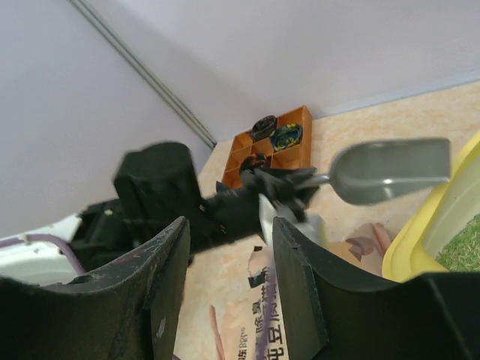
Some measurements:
- the litter box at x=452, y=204 lateral position vs fingertips (m; count right as positive): 0.32
- the grey metal scoop forward distance from tips along the tool axis (m): 0.17
- side shift to align with the grey metal scoop (m; use signs: + is right): 0.18
- tool tip to the litter box along axis (m): 0.17
